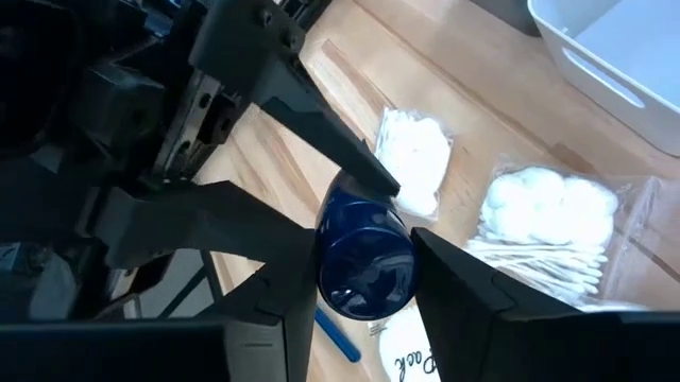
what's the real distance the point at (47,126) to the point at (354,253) roughly 104 millimeters
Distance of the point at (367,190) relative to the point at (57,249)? 110 millimeters
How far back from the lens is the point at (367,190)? Roughly 116 millimeters from the viewpoint.
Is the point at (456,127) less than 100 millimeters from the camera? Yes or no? No.
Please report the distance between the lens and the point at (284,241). Roughly 122 millimeters.
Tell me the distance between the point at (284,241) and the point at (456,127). Straight line: 240 millimeters.
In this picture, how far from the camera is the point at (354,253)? Approximately 89 millimeters.
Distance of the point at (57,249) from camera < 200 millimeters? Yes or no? Yes.
